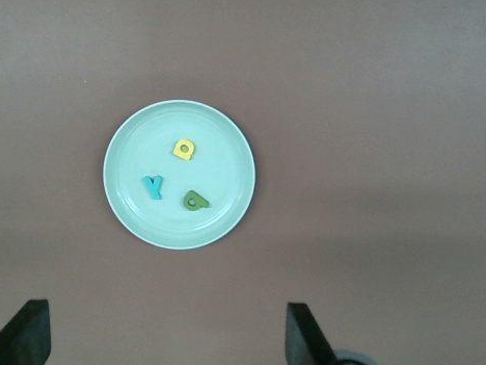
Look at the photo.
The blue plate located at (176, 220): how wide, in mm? 198
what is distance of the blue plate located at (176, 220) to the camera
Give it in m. 0.557
